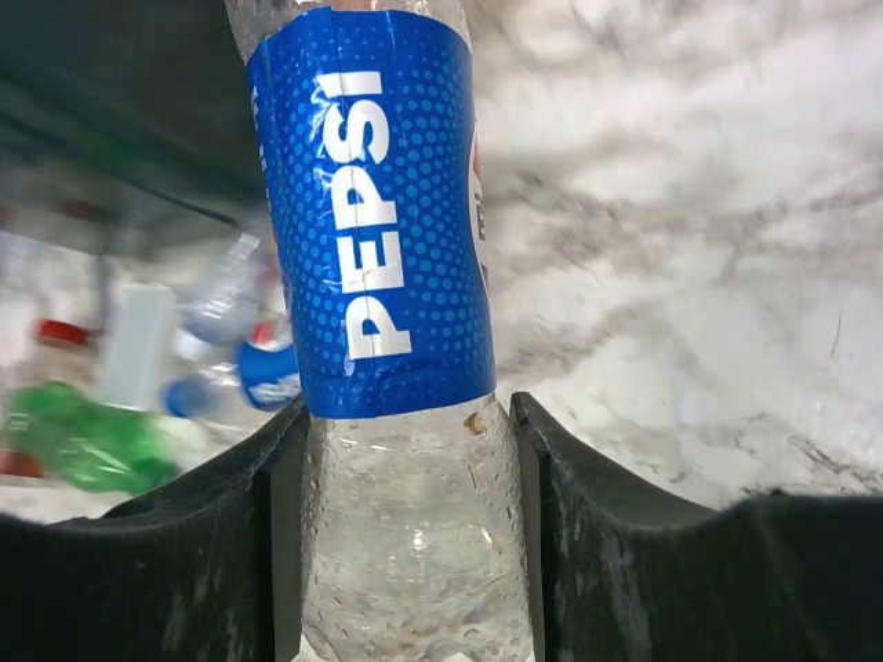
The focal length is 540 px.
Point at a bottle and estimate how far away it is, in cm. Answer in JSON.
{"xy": [363, 106], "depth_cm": 10.2}
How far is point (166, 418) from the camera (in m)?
0.435
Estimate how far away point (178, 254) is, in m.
0.476
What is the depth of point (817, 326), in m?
0.235
